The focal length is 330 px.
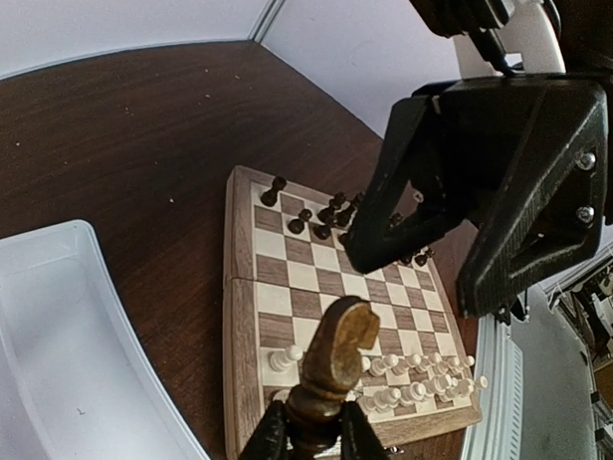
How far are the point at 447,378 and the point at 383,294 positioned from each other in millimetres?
115

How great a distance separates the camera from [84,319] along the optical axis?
0.650ft

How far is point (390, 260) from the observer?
4.95 inches

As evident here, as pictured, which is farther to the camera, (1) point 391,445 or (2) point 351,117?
(2) point 351,117

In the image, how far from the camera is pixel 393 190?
122mm

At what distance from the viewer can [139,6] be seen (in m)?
0.41

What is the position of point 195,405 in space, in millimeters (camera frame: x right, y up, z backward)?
(-79, -124, -207)

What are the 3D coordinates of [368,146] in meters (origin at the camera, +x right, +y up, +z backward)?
(0.121, 0.162, -0.633)

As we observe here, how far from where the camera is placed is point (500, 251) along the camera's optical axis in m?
0.07

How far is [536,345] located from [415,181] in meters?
0.61

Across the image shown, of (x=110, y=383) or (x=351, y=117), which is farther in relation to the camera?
(x=351, y=117)

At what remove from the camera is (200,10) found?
1.743 ft

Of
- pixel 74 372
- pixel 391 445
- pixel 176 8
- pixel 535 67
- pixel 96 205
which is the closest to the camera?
pixel 535 67

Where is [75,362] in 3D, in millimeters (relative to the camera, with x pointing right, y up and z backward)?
(-156, -87, -176)

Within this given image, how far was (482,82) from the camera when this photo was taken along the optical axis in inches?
4.63

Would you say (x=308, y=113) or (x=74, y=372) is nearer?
(x=74, y=372)

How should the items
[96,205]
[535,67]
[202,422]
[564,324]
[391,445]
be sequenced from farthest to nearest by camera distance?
1. [564,324]
2. [96,205]
3. [391,445]
4. [202,422]
5. [535,67]

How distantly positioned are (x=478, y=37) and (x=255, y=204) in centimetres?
25.9

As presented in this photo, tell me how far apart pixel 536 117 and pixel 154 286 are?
0.874 ft

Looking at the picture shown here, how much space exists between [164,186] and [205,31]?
0.47 meters

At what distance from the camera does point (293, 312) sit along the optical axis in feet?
0.89

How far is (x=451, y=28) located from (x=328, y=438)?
13.9 cm

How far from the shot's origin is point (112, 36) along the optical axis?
413 mm
